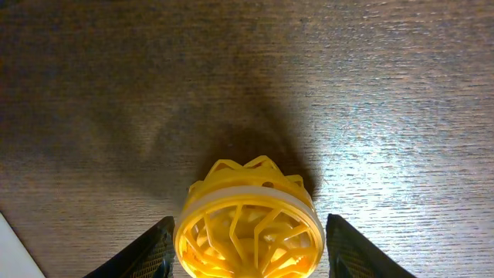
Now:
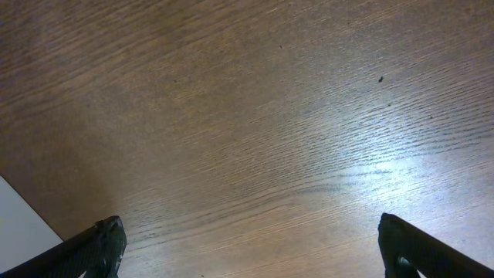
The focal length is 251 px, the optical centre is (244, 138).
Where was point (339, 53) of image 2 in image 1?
out of view
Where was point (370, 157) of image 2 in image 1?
out of view
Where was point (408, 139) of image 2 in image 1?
out of view
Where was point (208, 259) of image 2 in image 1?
out of view
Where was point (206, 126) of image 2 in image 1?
[469, 159]
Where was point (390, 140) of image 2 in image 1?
out of view
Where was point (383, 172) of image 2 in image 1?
out of view
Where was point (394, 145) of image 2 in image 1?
out of view
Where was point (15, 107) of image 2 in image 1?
out of view
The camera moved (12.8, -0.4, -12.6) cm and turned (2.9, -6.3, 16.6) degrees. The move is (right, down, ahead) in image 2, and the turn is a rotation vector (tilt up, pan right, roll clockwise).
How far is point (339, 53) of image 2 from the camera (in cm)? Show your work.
Same point in image 1: out of view, so can't triangulate
Estimated depth ≈ 18.8 cm
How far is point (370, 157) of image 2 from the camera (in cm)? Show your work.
Same point in image 1: out of view, so can't triangulate
Estimated depth ≈ 22.6 cm
